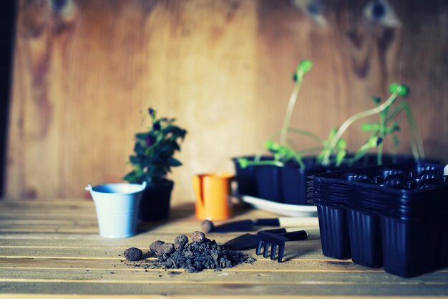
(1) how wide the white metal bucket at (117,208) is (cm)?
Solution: 5.8
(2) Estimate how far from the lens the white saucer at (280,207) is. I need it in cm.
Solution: 78.9
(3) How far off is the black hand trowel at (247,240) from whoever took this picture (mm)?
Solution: 669
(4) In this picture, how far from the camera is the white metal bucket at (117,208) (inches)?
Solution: 27.5
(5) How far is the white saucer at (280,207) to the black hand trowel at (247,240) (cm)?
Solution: 13.0
